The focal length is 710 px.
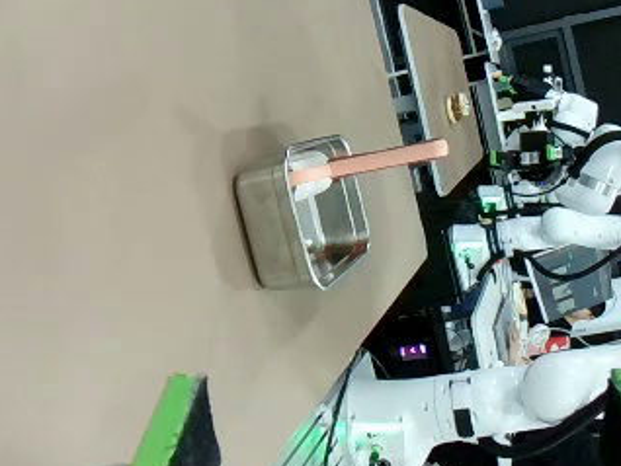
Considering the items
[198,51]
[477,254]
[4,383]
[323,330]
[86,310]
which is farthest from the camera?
[477,254]

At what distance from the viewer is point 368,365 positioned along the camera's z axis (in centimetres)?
121.1

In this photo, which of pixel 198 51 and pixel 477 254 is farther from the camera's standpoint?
pixel 477 254

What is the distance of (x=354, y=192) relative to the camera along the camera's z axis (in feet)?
2.41

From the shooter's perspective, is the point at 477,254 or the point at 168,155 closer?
the point at 168,155

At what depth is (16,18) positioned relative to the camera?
1.237 feet

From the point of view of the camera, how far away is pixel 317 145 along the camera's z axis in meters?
0.66

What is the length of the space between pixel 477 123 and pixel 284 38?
2392 mm

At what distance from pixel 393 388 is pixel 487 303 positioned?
119.7 centimetres

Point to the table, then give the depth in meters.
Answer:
[12,104], 0.368 meters

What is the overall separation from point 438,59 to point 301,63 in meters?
1.63

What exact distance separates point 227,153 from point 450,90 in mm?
1957

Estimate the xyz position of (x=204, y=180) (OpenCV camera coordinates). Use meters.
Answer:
(-0.085, -0.041, 0.558)

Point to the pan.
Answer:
[299, 227]

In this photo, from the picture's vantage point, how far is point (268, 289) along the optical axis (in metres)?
0.61

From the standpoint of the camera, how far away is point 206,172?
0.56m

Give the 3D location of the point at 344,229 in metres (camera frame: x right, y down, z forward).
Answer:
(0.035, -0.004, 0.736)

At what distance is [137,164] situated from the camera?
0.47 metres

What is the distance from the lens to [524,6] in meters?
3.78
